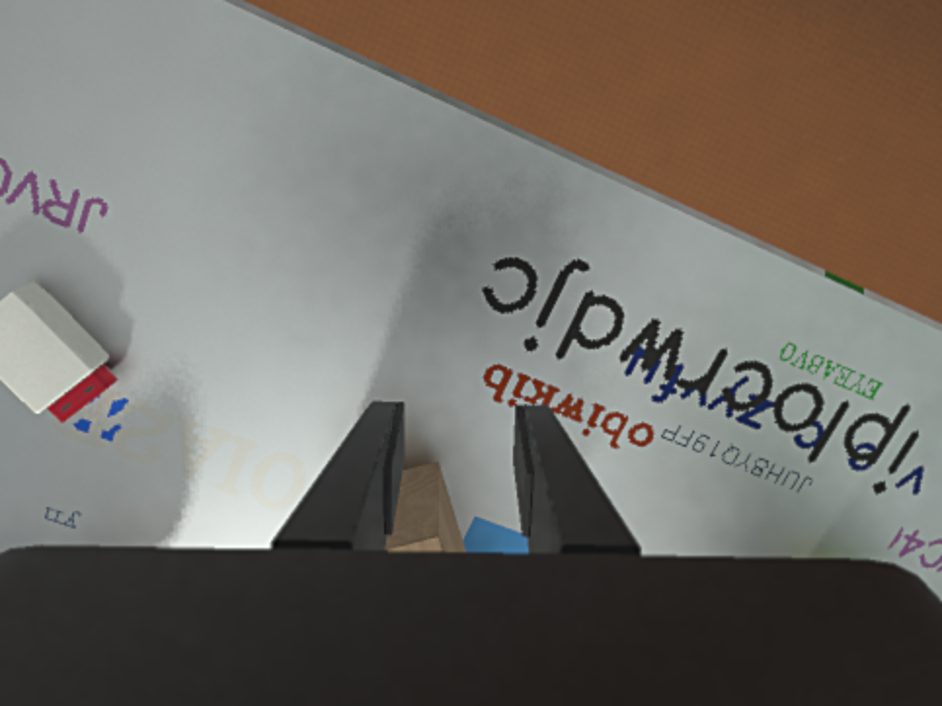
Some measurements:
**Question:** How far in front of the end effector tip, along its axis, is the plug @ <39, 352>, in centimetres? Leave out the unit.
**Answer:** 4.4

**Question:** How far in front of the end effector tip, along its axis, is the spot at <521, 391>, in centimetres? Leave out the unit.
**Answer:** 6.0

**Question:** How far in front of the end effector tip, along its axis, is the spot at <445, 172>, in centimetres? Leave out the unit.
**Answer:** 6.1

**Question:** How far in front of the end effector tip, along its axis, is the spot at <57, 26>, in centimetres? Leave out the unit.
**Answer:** 5.8

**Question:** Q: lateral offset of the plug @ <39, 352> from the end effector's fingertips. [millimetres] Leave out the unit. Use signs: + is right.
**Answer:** -114

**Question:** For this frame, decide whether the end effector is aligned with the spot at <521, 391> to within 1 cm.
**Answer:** no

